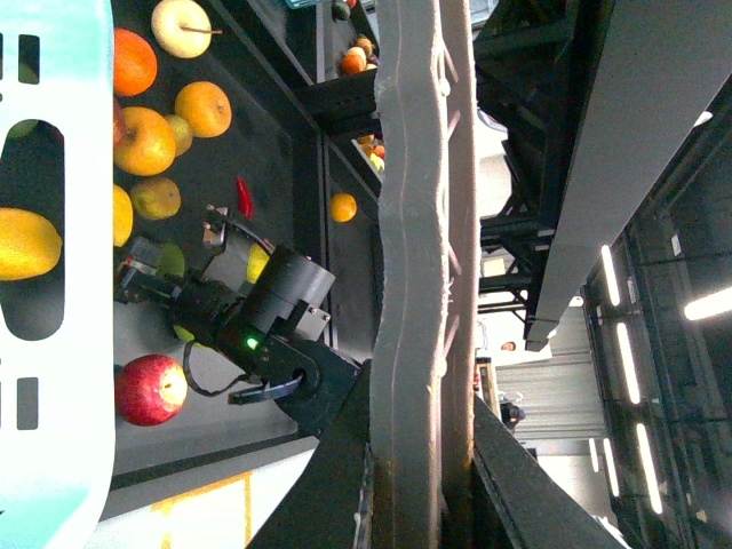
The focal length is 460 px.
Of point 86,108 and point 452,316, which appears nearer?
point 452,316

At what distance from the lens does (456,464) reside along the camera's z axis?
0.235 feet

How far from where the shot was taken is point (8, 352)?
225 mm

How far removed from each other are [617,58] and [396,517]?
1.290ft

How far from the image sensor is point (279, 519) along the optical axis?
0.191 ft

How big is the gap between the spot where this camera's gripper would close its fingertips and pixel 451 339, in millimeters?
33

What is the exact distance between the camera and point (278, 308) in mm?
411

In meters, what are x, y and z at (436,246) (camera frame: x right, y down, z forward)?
(0.010, -0.005, 0.067)

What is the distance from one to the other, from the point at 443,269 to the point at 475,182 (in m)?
0.017

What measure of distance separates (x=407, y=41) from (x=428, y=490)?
0.068m

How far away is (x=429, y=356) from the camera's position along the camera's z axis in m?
0.066

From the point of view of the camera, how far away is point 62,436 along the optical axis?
0.723 ft

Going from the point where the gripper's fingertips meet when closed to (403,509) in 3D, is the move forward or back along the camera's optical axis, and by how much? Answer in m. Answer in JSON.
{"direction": "back", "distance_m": 0.036}

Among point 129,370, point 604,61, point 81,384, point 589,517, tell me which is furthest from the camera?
point 129,370

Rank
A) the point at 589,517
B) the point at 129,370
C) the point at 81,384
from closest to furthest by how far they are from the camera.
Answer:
the point at 589,517 → the point at 81,384 → the point at 129,370

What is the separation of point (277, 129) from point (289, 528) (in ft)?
3.379

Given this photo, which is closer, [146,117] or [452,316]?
[452,316]

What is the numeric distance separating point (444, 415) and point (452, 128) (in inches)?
1.80

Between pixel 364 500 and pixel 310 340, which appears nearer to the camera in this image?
pixel 364 500

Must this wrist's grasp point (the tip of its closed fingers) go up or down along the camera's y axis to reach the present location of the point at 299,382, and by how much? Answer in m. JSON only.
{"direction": "down", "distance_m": 0.062}

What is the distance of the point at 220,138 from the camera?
78.8 centimetres

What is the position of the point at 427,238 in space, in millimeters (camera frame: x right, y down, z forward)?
(9, -6, 67)

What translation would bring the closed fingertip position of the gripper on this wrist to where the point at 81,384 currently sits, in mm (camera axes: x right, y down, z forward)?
(-151, 31, 124)

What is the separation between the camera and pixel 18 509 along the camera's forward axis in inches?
7.99

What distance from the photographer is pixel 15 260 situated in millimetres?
393

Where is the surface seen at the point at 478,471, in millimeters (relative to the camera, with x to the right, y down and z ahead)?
(17, 29, 68)
